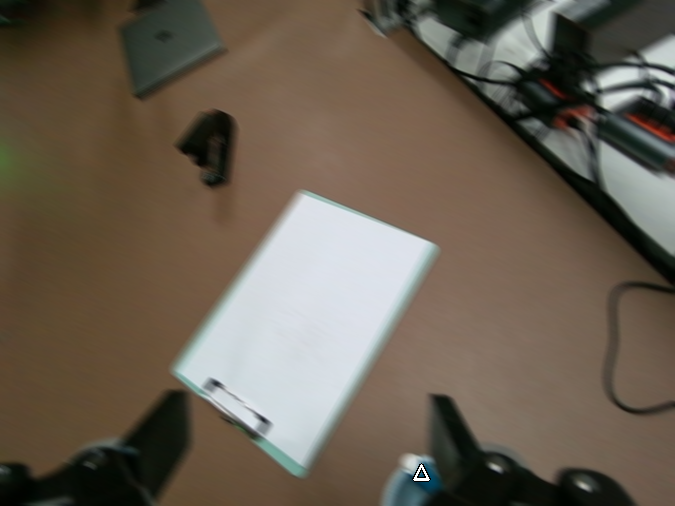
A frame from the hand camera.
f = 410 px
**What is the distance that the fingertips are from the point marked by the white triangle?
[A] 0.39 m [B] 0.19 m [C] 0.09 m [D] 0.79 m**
[B]

